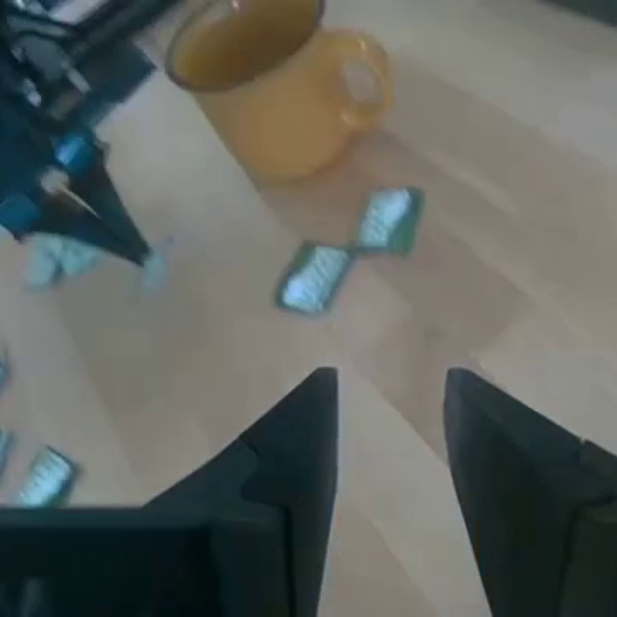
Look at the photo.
Should the robot shift its gripper right or left to make more space between the gripper and the mug?
A) left
B) right
Answer:
B)
In the camera view, which horizontal direction from the gripper is the pale green packet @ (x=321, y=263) in?
A) left
B) right
Answer:
A)
Going by the picture alone, is the pale green packet up or down from the mug? Choose one.
A) down
B) up
Answer:
A)
